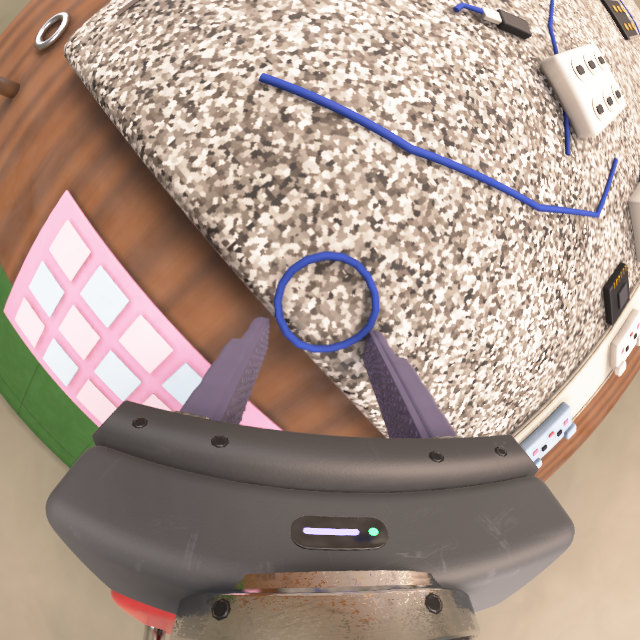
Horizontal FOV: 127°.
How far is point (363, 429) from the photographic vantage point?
297 millimetres

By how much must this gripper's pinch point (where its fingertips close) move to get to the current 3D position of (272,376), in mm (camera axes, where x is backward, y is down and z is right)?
(-54, 38, -42)

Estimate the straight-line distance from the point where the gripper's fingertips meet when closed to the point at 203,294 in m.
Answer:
0.10

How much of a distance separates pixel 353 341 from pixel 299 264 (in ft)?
0.21

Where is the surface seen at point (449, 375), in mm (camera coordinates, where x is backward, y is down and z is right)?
(-230, 48, 113)

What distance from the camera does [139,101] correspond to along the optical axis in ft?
0.43

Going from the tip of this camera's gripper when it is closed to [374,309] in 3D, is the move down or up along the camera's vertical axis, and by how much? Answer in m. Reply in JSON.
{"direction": "up", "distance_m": 0.021}

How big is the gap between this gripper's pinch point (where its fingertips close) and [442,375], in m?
0.11

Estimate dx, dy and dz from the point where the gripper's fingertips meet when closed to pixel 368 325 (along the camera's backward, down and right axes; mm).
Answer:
(14, -11, 35)

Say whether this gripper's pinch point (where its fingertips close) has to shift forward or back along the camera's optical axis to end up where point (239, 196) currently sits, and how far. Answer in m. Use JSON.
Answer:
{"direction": "back", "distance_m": 0.042}

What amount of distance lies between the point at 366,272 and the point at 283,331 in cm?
6.7

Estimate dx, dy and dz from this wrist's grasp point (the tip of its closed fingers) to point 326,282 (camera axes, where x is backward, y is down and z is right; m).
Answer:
(0.016, -0.039, 0.006)

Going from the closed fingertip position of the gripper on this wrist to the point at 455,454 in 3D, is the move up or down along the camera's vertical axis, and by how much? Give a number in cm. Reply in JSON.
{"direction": "down", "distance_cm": 2.4}

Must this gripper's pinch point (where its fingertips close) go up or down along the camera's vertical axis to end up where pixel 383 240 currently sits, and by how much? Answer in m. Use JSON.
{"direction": "up", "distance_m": 0.068}

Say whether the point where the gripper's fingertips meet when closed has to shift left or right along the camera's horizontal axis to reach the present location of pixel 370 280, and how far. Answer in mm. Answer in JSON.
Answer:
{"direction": "right", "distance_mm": 36}

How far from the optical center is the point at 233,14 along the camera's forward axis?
0.12m

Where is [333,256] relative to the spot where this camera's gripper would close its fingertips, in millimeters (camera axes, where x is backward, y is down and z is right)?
(31, -54, 10)

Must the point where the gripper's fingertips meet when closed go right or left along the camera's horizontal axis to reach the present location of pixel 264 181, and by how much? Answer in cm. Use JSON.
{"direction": "left", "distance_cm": 3.3}

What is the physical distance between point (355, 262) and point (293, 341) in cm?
6.6

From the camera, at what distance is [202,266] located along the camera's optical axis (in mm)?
222
